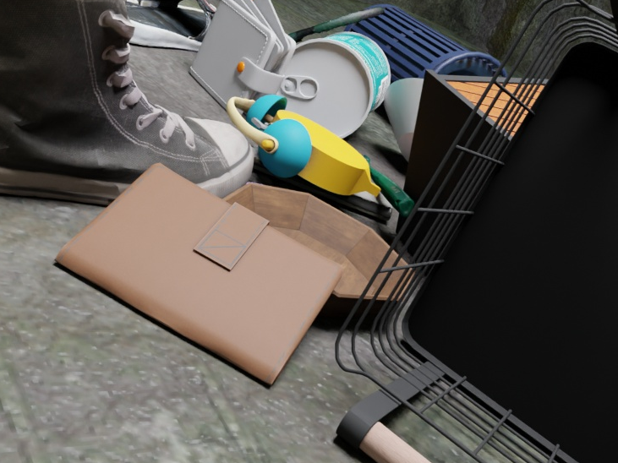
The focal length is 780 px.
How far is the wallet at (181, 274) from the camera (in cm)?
39.5
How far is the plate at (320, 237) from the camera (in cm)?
48.5
